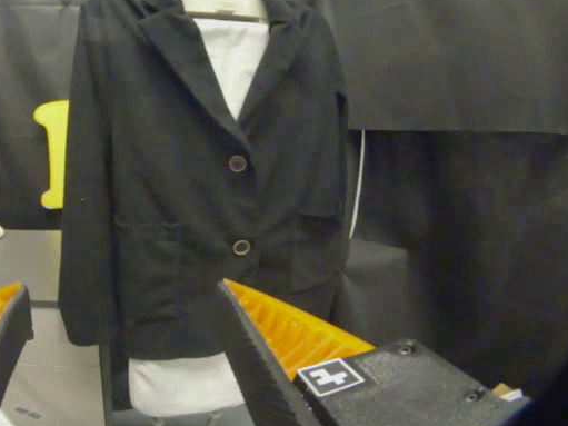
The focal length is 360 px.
How far does pixel (371,174) lie from the point of view of this shot?
a: 66.7 inches
b: 31.2 inches
c: 21.4 inches
d: 45.6 inches
-> d
For this image, determine the depth of pixel (401,266).
a: 79.2 inches
b: 42.7 inches
-> b
Distance from pixel (401,266) to pixel (361,322)?
a: 10.5 inches
b: 5.8 inches
-> a
Length of the straight line joining pixel (397,199) and pixel (371,174)?
a: 5.5 inches
b: 3.2 inches
c: 1.9 inches
d: 9.4 inches
-> a
Looking at this photo, would you say pixel (69,9) is nearer to the camera than pixel (190,326)?
a: No
b: Yes
-> a
Of pixel (92,139) and pixel (397,199), which lies nearer to the camera?
a: pixel (92,139)
b: pixel (397,199)
-> a
So how far away from us is pixel (361,322) in this picture?
a: 23.9 inches
b: 46.7 inches
-> b
